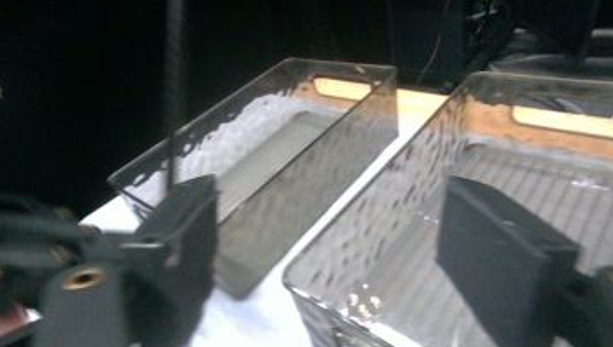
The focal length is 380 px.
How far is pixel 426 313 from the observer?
0.25 meters

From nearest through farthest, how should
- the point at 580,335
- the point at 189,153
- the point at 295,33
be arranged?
the point at 580,335 → the point at 189,153 → the point at 295,33

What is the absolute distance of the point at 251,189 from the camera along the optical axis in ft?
1.31

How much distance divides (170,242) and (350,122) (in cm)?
28.1

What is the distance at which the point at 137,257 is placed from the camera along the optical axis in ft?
0.22

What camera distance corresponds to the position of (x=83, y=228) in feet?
0.57

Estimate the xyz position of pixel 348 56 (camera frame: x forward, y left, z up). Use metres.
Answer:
(1.539, -0.170, 0.471)

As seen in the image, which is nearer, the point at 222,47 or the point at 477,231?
the point at 477,231

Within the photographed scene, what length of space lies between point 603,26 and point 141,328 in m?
2.14

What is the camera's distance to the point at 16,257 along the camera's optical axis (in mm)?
140

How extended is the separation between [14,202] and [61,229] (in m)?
0.03

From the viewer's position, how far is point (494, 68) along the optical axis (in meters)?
1.74

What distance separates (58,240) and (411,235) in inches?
9.51

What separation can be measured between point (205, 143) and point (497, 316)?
36.6 centimetres

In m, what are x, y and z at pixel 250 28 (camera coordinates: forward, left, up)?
(1.201, 0.180, 0.459)

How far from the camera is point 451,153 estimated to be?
13.60 inches

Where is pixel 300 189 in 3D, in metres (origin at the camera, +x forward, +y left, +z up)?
(0.309, 0.005, -0.014)

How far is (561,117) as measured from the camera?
1.033 ft

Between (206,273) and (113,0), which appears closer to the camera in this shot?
(206,273)

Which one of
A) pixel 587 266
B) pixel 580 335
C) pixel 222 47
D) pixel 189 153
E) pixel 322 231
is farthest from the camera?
pixel 222 47

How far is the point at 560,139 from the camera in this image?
1.066 feet

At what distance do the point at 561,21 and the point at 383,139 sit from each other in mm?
1469

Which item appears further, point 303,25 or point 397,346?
point 303,25
